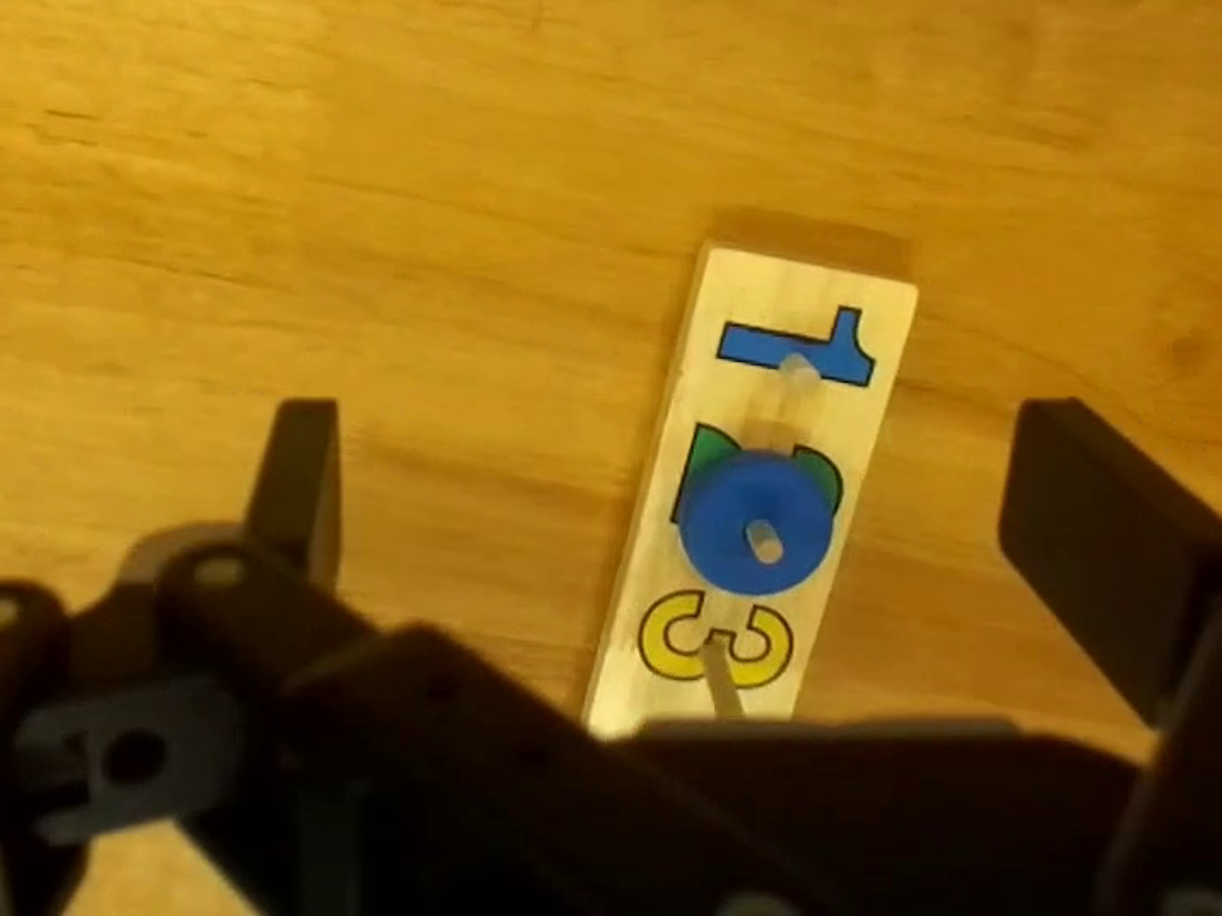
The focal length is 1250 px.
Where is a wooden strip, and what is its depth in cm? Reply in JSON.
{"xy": [776, 383], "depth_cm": 32.1}
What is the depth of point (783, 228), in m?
0.315
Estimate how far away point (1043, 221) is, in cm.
31.3
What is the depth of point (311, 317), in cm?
32.2
